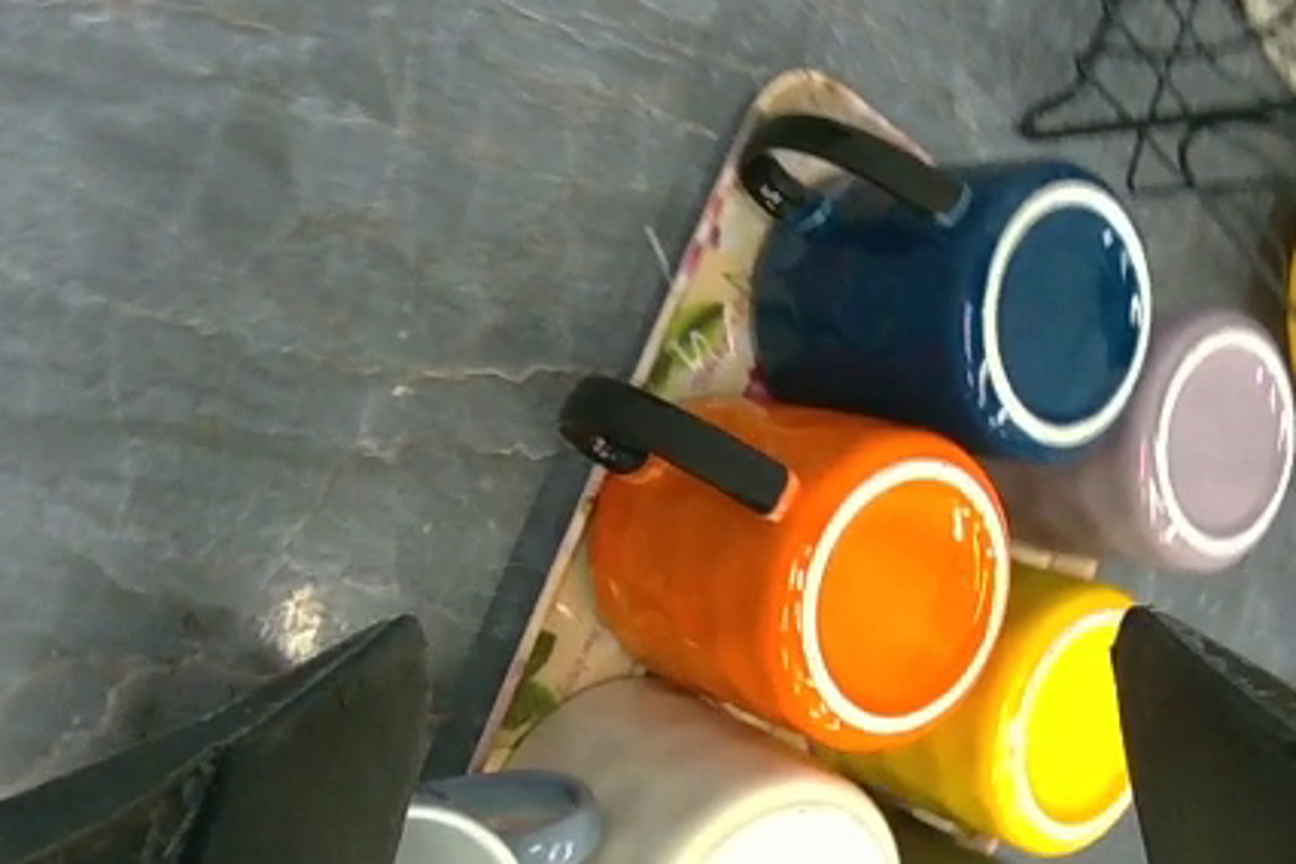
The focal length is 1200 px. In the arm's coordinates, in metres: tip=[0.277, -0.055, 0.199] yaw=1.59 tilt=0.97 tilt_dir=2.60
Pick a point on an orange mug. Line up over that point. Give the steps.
Orange mug: at (798, 561)
Spot straight below the gripper: (321, 512)
Error right in the picture ≈ 0.080 m
Error up in the picture ≈ -0.010 m
Picture right, in the arm's axes = (cos(yaw), sin(yaw)) = (cos(1.59), sin(1.59)) = (-0.019, 1.000)
Picture up, in the arm's axes = (-sin(yaw), cos(yaw)) = (-1.000, -0.019)
Move = error right × picture right + error up × picture up = 0.080 × (-0.019, 1.000) + (-0.010) × (-1.000, -0.019) = (0.008, 0.080) m
Target = tip + move = (0.277, -0.055) + (0.008, 0.080) = (0.285, 0.025) m
Distance to move = √(0.008² + 0.080²) = 0.080 m
Lined up to begin with (within 0.02 m)? 0.080 ≥ 0.02, so no
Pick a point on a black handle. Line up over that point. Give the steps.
Black handle: at (616, 418)
Spot straight below the gripper: (321, 512)
Error right in the picture ≈ 0.055 m
Error up in the picture ≈ 0.023 m
Picture right, in the arm's axes = (cos(yaw), sin(yaw)) = (cos(1.59), sin(1.59)) = (-0.019, 1.000)
Picture up, in the arm's axes = (-sin(yaw), cos(yaw)) = (-1.000, -0.019)
Move = error right × picture right + error up × picture up = 0.055 × (-0.019, 1.000) + 0.023 × (-1.000, -0.019) = (-0.024, 0.055) m
Target = tip + move = (0.277, -0.055) + (-0.024, 0.055) = (0.253, 0.000) m
Distance to move = √((-0.024)² + 0.055²) = 0.060 m
Lined up to begin with (within 0.02 m)? 0.060 ≥ 0.02, so no
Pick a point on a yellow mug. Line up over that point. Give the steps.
Yellow mug: at (1020, 765)
Spot straight below the gripper: (321, 512)
Error right in the picture ≈ 0.159 m
Error up in the picture ≈ -0.075 m
Picture right, in the arm's axes = (cos(yaw), sin(yaw)) = (cos(1.59), sin(1.59)) = (-0.019, 1.000)
Picture up, in the arm's axes = (-sin(yaw), cos(yaw)) = (-1.000, -0.019)
Move = error right × picture right + error up × picture up = 0.159 × (-0.019, 1.000) + (-0.075) × (-1.000, -0.019) = (0.072, 0.160) m
Target = tip + move = (0.277, -0.055) + (0.072, 0.160) = (0.349, 0.105) m
Distance to move = √(0.072² + 0.160²) = 0.175 m
Lined up to begin with (within 0.02 m)? 0.175 ≥ 0.02, so no
